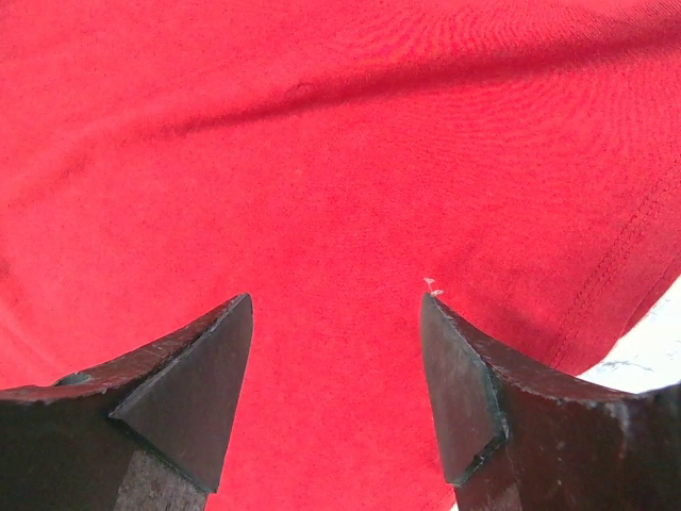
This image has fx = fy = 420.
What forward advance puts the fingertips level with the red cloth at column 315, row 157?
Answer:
4.1 in
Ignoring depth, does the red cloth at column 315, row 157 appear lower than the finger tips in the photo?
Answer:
no
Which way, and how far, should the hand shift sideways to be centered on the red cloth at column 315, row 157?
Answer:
left by 0.5 in
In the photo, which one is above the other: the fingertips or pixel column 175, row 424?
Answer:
the fingertips
